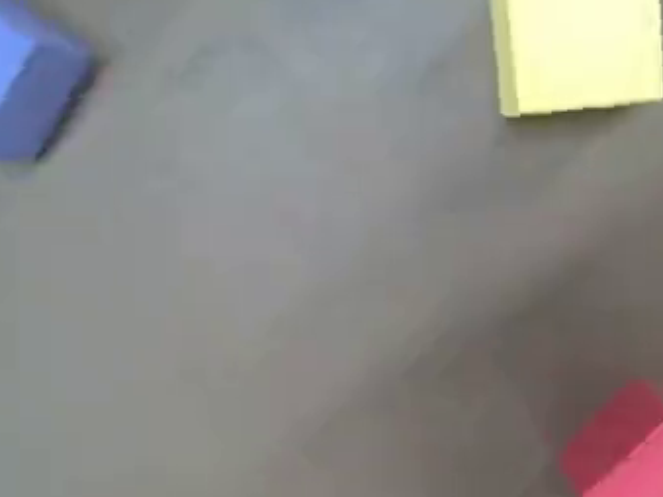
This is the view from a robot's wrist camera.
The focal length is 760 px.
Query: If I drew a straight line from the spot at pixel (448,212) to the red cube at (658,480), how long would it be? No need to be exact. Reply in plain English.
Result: roughly 16 centimeters
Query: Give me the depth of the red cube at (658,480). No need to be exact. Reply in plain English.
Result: That's 32 centimeters.
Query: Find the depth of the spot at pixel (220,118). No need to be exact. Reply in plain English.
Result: Approximately 39 centimeters.
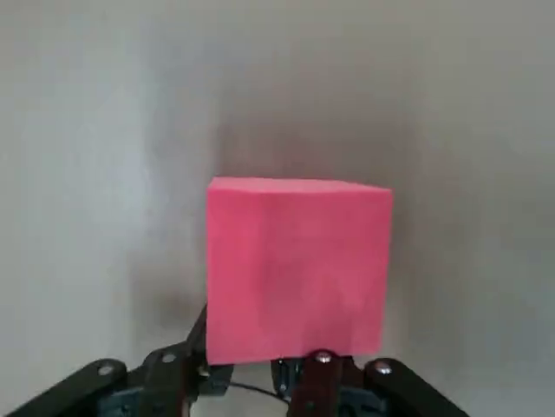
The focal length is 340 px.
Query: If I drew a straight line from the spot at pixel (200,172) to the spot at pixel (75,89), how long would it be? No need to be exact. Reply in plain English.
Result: roughly 6 centimeters
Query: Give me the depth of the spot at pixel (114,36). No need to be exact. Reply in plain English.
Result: That's 14 centimeters.
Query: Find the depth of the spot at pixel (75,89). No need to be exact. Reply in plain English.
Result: Approximately 14 centimeters.
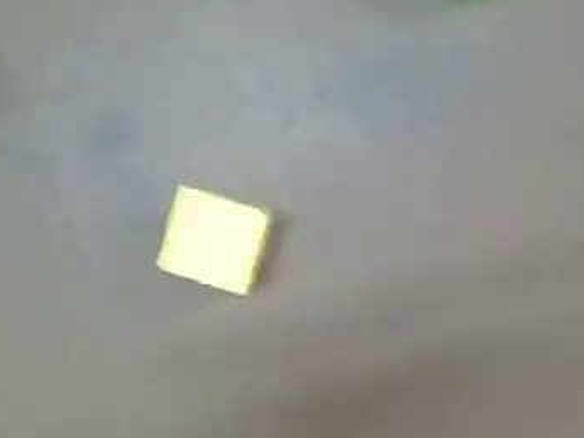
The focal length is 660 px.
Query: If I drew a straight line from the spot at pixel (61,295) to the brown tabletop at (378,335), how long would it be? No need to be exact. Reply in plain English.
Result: roughly 25 centimeters
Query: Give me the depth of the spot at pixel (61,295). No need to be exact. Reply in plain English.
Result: That's 53 centimeters.
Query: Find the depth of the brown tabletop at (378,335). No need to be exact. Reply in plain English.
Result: Approximately 52 centimeters.
